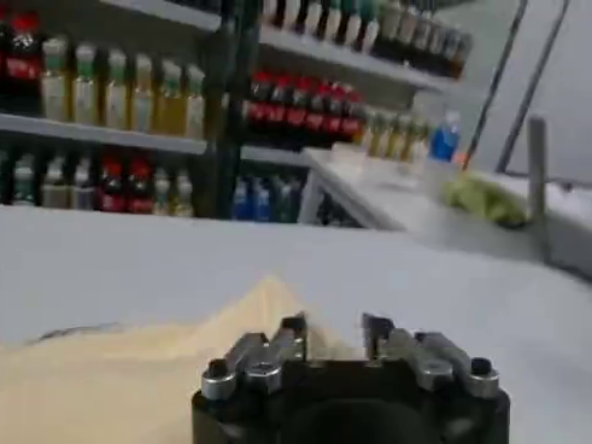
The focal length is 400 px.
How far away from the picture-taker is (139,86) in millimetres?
1121

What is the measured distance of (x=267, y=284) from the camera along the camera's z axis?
0.42m

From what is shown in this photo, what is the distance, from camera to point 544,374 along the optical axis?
1.267 ft

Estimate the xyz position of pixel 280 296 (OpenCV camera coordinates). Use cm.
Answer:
(-1.5, 7.4, 39.7)

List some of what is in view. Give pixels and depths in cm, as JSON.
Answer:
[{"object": "T-shirt", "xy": [107, 375], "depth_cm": 27.7}]

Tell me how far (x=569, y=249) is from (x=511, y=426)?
22.88 inches

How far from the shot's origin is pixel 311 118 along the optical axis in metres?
1.35

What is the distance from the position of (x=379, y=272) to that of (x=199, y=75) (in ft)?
3.00

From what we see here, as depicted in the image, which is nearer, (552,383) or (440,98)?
(552,383)

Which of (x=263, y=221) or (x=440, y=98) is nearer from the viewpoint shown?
(x=263, y=221)

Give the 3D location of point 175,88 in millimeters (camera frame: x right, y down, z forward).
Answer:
(-349, -387, 1167)

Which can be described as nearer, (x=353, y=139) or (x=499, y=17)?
(x=353, y=139)

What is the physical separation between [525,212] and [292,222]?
773 millimetres

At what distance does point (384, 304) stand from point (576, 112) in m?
3.01

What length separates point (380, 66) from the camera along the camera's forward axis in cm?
140.1

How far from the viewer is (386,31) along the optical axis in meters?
1.36

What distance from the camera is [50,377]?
0.27 m

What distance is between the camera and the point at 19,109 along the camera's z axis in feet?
3.40
